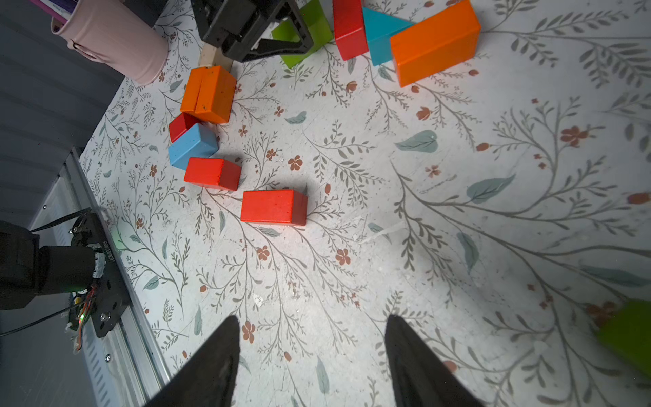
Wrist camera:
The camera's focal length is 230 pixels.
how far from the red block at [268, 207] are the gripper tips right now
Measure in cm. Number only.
13.6
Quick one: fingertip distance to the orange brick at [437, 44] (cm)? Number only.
20.5
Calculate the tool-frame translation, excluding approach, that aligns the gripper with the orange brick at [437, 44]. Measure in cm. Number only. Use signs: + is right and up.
9.3, 10.9
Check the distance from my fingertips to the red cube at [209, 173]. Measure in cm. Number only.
21.6
